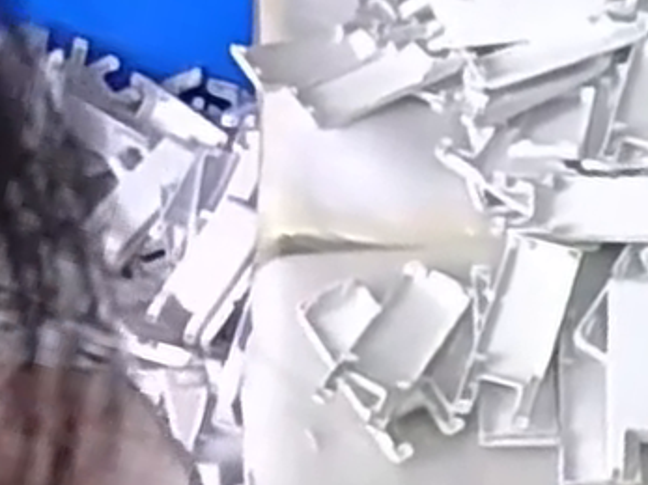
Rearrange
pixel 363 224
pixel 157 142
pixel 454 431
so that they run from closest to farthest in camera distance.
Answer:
pixel 454 431 < pixel 363 224 < pixel 157 142

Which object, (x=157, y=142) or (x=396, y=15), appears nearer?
(x=396, y=15)

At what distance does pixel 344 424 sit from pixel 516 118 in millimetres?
192

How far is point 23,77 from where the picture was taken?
3.279 feet

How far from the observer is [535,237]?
2.269 ft

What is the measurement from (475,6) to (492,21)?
1.4 centimetres

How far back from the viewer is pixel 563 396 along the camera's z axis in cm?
66.9

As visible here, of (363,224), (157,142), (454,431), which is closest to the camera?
(454,431)

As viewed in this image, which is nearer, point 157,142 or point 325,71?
point 325,71

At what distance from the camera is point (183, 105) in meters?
1.012

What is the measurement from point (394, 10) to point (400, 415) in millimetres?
265

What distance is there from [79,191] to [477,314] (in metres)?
0.420

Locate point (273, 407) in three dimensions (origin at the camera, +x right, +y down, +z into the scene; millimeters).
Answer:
(-26, 84, 685)

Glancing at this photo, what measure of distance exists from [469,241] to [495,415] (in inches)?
4.22

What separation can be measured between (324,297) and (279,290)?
2.8 cm

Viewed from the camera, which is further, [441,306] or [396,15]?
[396,15]

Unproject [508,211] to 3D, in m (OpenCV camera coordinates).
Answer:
(0.100, -0.017, 0.717)

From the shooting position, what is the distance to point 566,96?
0.739 m

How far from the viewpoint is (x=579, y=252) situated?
0.691m

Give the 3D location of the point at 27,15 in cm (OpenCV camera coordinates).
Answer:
(-22.2, -17.0, 100.6)

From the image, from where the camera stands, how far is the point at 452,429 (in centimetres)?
65.2

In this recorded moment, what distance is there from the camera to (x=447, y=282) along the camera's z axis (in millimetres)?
700

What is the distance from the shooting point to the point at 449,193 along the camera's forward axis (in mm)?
728
